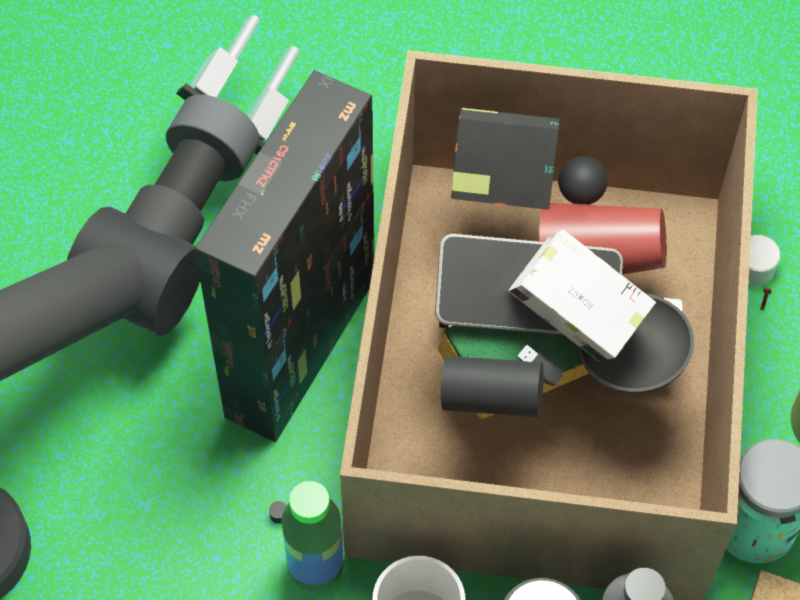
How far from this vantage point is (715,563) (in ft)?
4.85

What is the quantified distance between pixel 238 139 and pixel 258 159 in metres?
0.23

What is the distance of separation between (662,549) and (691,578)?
0.06 m

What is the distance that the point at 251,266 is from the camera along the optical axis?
1371mm

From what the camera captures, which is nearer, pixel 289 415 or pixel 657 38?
pixel 289 415

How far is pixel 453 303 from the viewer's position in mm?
1519

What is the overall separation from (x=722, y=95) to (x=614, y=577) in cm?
41.8

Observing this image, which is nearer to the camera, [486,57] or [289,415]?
[289,415]

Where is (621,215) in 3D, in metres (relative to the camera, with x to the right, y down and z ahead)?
(0.187, -0.072, 1.589)

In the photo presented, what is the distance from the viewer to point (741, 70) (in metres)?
1.81

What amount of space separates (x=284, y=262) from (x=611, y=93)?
36.7 cm

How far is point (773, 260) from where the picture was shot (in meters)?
1.68

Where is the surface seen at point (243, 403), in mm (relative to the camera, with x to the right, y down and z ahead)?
(-132, 87, 1583)

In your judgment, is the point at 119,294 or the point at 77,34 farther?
the point at 77,34

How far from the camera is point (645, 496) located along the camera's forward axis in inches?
62.85

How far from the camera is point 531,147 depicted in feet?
5.19

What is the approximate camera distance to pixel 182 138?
1.65m

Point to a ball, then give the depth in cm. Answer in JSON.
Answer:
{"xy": [582, 180], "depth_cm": 160.6}
